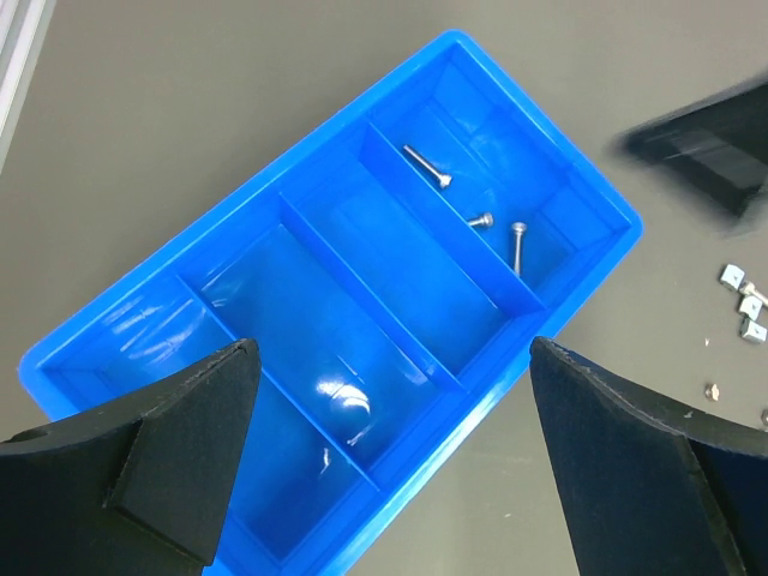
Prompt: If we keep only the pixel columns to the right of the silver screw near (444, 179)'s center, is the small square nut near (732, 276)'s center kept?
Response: yes

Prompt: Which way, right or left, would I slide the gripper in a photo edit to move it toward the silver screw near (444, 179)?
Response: right

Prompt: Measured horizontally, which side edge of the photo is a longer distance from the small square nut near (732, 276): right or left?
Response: left

